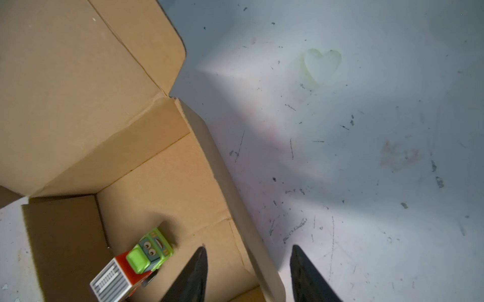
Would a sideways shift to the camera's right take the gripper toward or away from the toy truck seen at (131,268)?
Away from
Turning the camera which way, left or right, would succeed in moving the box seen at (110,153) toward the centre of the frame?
Left
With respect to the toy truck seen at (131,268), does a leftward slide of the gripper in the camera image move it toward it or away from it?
Toward it
